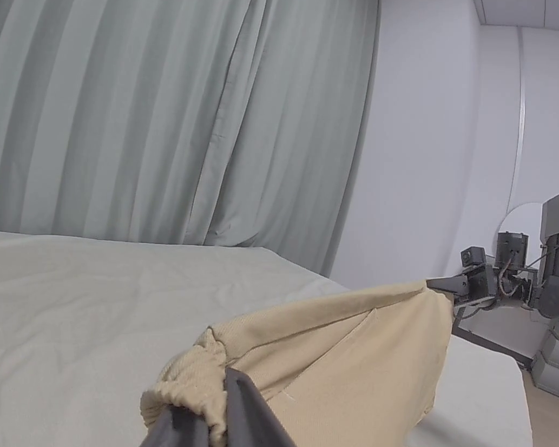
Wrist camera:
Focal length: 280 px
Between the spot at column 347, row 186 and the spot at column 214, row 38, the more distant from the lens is the spot at column 347, row 186.
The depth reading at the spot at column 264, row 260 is 146.0cm.
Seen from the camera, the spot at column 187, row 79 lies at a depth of 114.0cm.
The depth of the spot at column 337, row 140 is 204.2cm.
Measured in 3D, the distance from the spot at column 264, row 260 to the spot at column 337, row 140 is 110.5cm.
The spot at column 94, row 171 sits 93.0cm from the camera.
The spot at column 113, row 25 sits 82.0cm from the camera.
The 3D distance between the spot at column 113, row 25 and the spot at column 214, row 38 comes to 49.0cm.
